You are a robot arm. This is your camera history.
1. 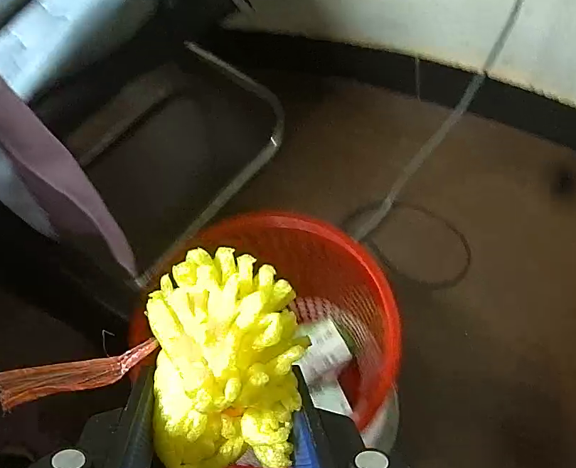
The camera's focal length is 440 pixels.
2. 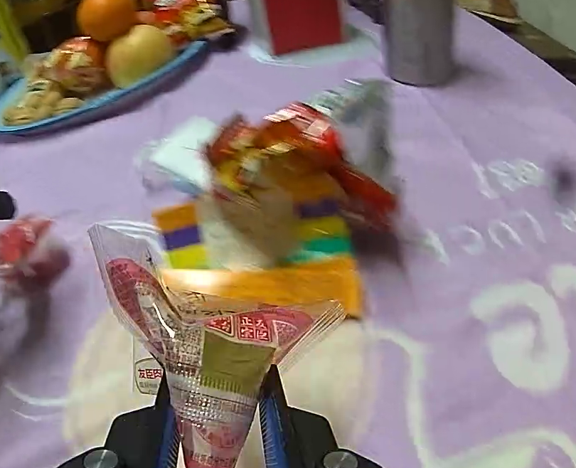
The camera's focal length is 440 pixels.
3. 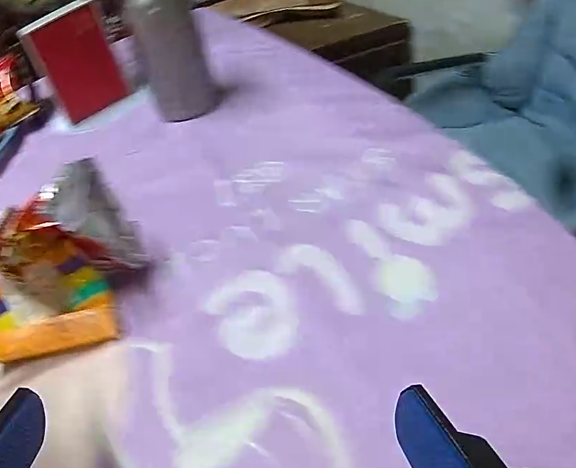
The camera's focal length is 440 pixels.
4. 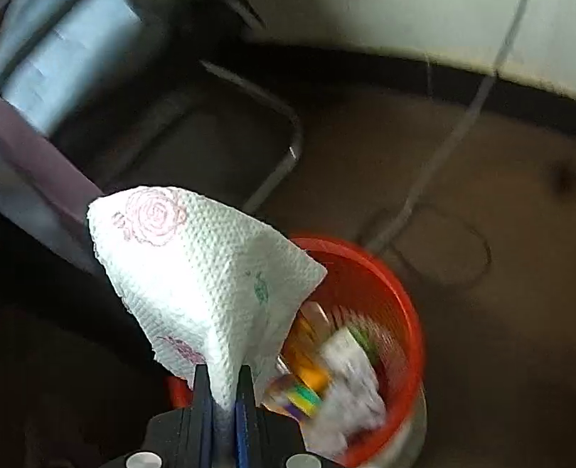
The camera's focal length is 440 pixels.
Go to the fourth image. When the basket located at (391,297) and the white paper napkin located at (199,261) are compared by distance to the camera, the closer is the white paper napkin.
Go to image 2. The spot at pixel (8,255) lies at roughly 24.5 centimetres from the camera.
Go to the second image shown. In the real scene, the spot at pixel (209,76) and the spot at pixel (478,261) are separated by 35.9 centimetres, point to point.
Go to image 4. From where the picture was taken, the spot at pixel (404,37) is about 85.4 centimetres away.
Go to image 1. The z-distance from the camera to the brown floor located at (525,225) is 76.4 centimetres.
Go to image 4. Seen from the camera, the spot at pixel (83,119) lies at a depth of 54.9 centimetres.
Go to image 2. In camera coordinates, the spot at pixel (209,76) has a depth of 46.6 centimetres.
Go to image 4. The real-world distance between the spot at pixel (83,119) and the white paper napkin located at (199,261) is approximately 53.7 centimetres.
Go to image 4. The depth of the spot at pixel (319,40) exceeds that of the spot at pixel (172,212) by 86.8 centimetres.
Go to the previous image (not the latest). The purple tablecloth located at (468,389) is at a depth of 20.2 centimetres.
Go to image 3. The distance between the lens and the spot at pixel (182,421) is 21.5 centimetres.
